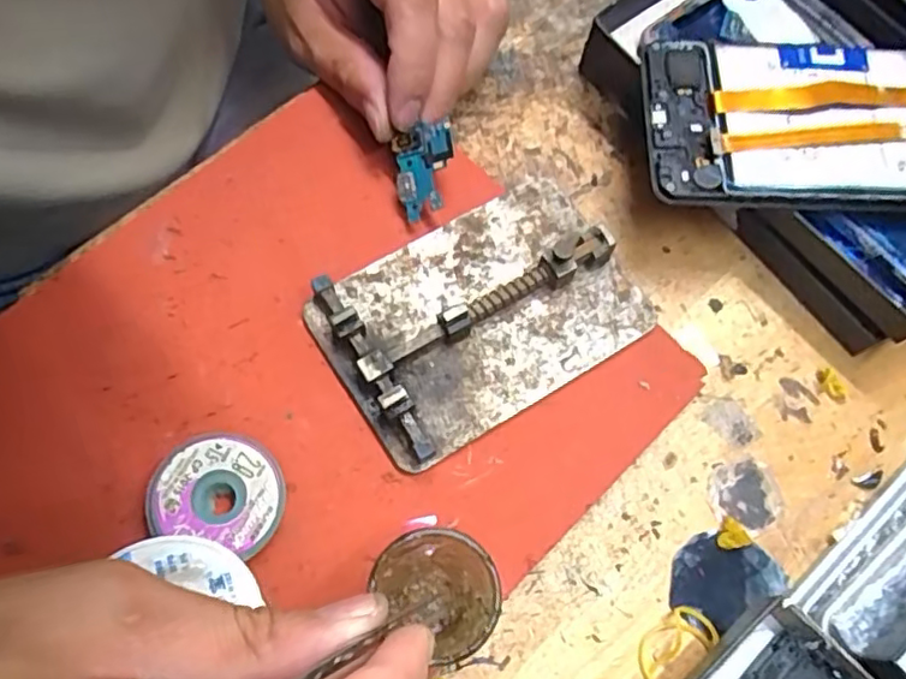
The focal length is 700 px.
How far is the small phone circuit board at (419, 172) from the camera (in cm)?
27.6
